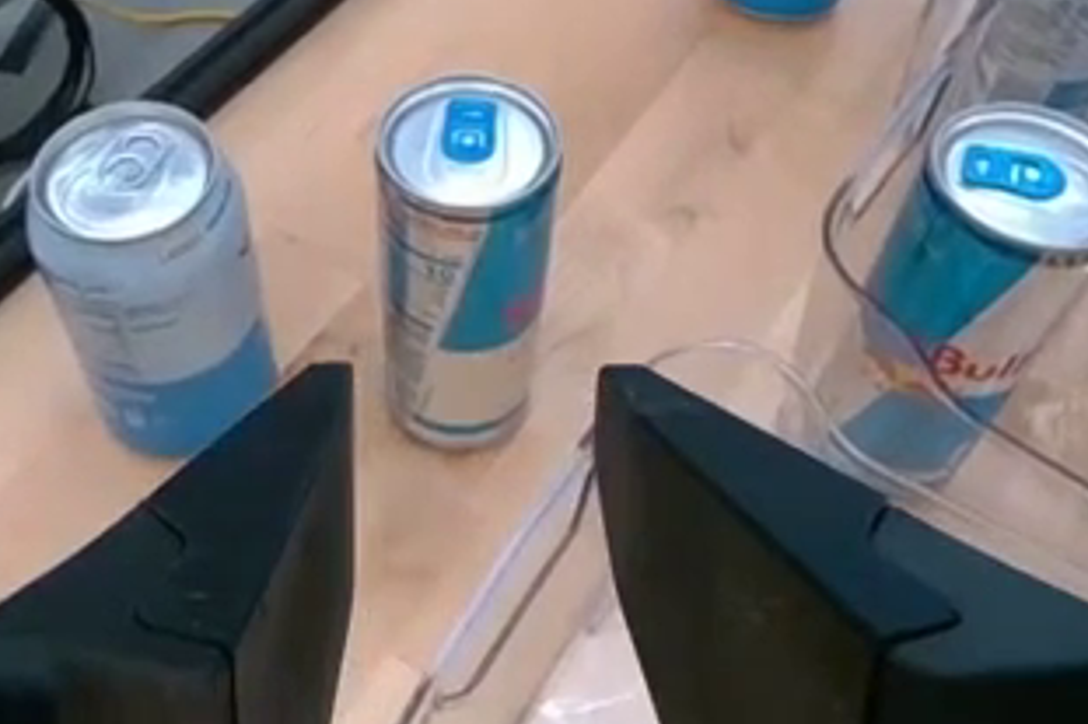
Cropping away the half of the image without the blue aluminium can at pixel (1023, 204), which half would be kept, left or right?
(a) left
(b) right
b
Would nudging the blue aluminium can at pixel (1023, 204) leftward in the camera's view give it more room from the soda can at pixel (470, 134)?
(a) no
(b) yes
a
